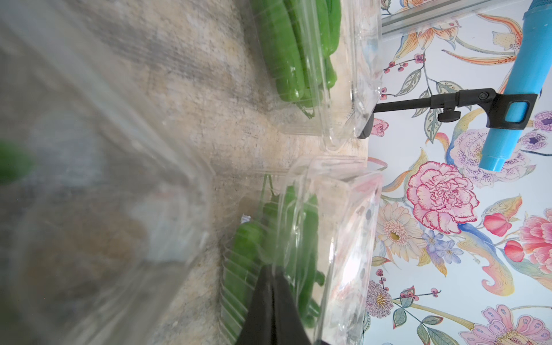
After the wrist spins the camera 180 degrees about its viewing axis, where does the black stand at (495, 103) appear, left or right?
left
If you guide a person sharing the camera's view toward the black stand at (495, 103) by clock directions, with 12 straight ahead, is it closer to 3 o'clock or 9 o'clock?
3 o'clock
